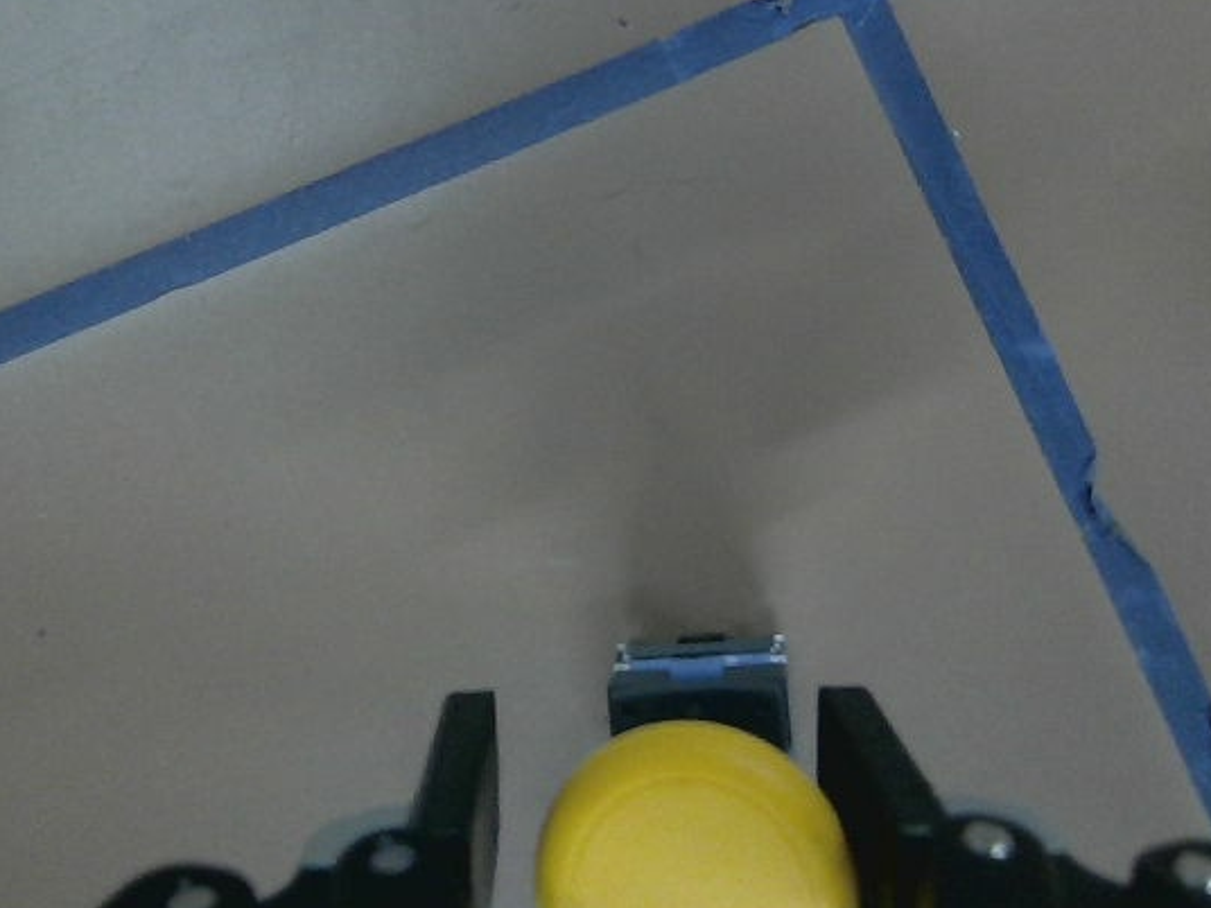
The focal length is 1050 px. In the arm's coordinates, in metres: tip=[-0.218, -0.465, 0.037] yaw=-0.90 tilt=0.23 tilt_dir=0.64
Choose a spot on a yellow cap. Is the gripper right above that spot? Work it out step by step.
Yellow cap: at (697, 830)
Where the gripper would land: (654, 753)
Offset right in the picture ≈ 0.003 m
Offset up in the picture ≈ -0.001 m
Picture right, in the arm's axes = (cos(yaw), sin(yaw)) = (cos(-0.90), sin(-0.90)) = (0.622, -0.783)
Picture up, in the arm's axes = (-sin(yaw), cos(yaw)) = (0.783, 0.622)
Move = offset right × picture right + offset up × picture up = 0.003 × (0.622, -0.783) + (-0.001) × (0.783, 0.622) = (0.001, -0.003) m
Target = tip + move = (-0.218, -0.465) + (0.001, -0.003) = (-0.217, -0.468) m
Length of the move = √(0.001² + (-0.003)²) = 0.003 m
Lined up (within 0.02 m)? 0.003 < 0.02, so yes
